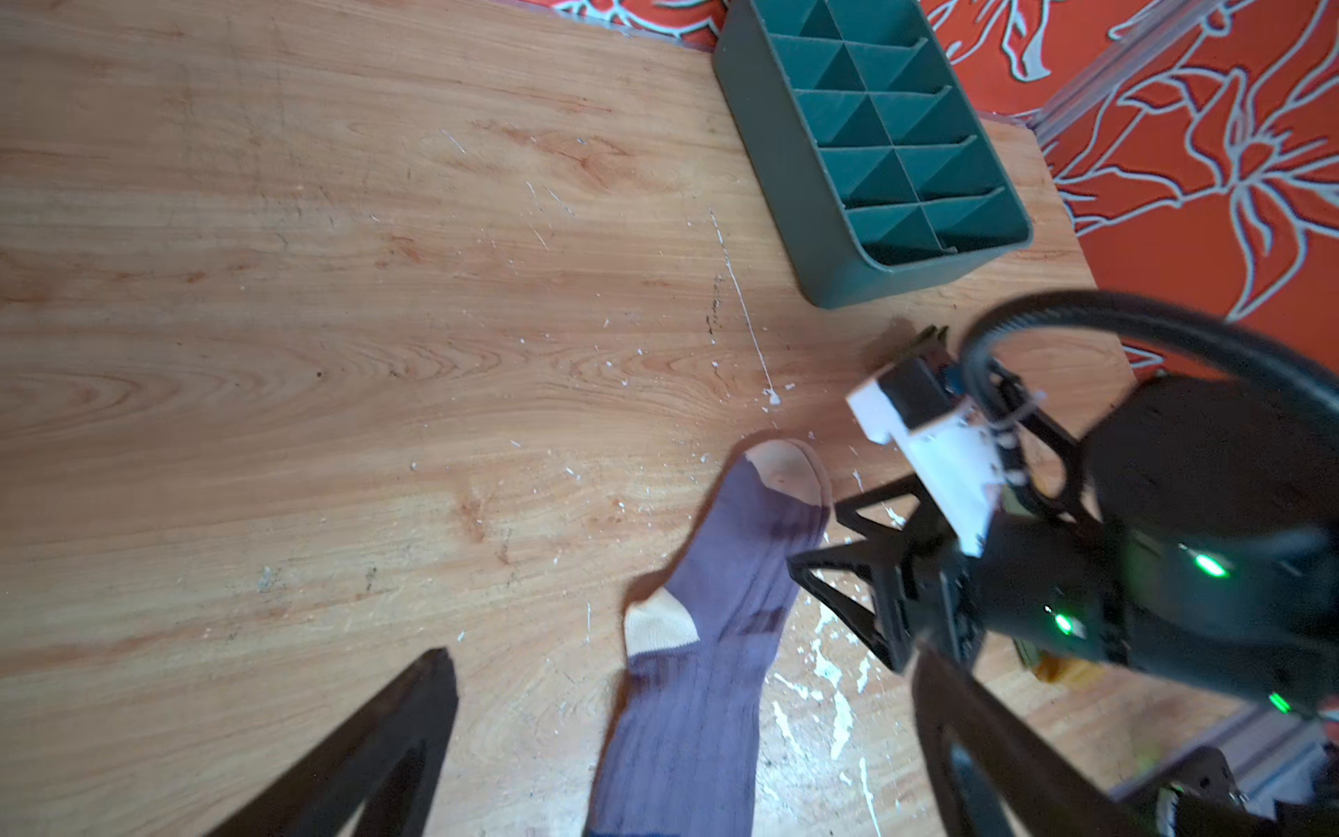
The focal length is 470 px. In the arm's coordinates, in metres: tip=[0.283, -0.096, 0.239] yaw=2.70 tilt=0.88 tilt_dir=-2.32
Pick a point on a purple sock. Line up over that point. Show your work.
Purple sock: pixel (704, 632)
Going straight down, the gripper lands at: (550, 620)
Gap right in the picture ~ 0.099 m
Gap up in the picture ~ -0.008 m
Picture right, in the arm's axes = (cos(yaw), sin(yaw)) = (cos(2.70), sin(2.70)) = (-0.904, 0.427)
Picture up, in the arm's axes = (-sin(yaw), cos(yaw)) = (-0.427, -0.904)
Move = gap right * picture right + gap up * picture up = 0.099 * (-0.904, 0.427) + (-0.008) * (-0.427, -0.904) = (-0.086, 0.050) m
Goal = tip + move = (0.283, -0.096) + (-0.086, 0.050) = (0.197, -0.046) m
Length of the move = sqrt((-0.086)**2 + 0.050**2) = 0.099 m
Lined up before the move (within 0.02 m)? 0.099 >= 0.02, so no
